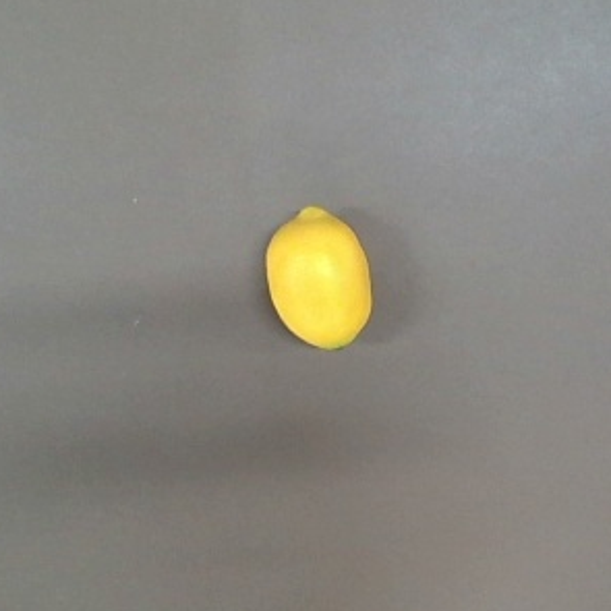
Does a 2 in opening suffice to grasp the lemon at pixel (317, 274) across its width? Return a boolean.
False

